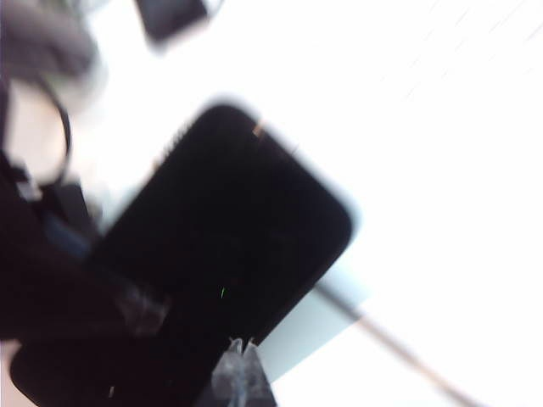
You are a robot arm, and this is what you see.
What's the range from the camera to the phone at (228, 253)? Around 21.5 centimeters
How far into the scene is pixel (226, 339), counting from the camera? Around 20.3 centimeters
What distance separates pixel (495, 66) from the camera? Around 21.5 centimeters
If I drew a straight line from pixel (226, 339) to pixel (134, 271), how long would it be? Around 6.7 centimeters
how far away is pixel (224, 141) from the camera in this shot Around 23.7 centimeters
